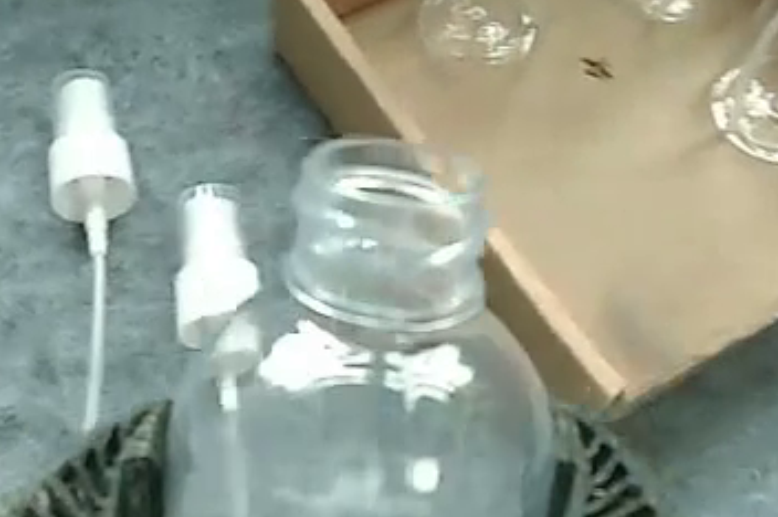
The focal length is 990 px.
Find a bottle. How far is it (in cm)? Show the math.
Position in the image: (363, 442)
Opposite edges: (171, 448), (539, 481)
Size in pixels = sqrt((539 - 171)^2 + (481 - 448)^2) = 369 px
True size: about 4.2 cm
Distance from the camera = focal length * true size / size in pixels = 990 * 4.2 / 369 = 11.3 cm
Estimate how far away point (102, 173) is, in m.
0.264
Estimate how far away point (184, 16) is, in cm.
31.4
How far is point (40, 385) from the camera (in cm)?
25.8
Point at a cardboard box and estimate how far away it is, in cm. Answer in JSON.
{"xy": [648, 246], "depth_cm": 27.7}
